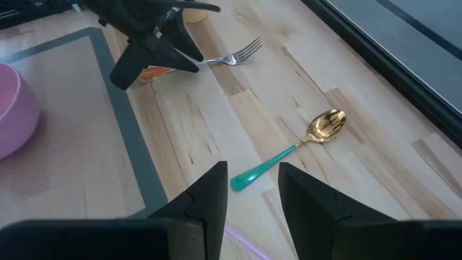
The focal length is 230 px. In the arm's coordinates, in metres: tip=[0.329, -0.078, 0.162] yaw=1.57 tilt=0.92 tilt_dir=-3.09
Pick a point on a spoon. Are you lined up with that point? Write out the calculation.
Spoon: at (326, 126)
Going straight down, the gripper lands at: (252, 230)
Gap right in the picture: about 0.100 m
Gap up in the picture: about 0.121 m
Picture right, in the arm's axes = (cos(yaw), sin(yaw)) = (cos(1.57), sin(1.57)) = (0.001, 1.000)
Picture up, in the arm's axes = (-sin(yaw), cos(yaw)) = (-1.000, 0.001)
Move = gap right * picture right + gap up * picture up = 0.100 * (0.001, 1.000) + 0.121 * (-1.000, 0.001) = (-0.121, 0.100) m
New position = tip + move = (0.329, -0.078) + (-0.121, 0.100) = (0.208, 0.022) m
Length of the move = sqrt((-0.121)^2 + 0.100^2) = 0.157 m
Lined up (within 0.02 m)? 0.157 >= 0.02, so no
